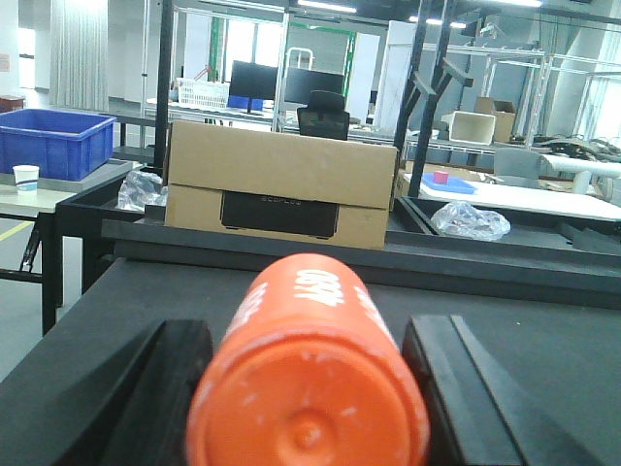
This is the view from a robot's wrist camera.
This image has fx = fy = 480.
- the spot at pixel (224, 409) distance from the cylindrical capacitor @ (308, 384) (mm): 15
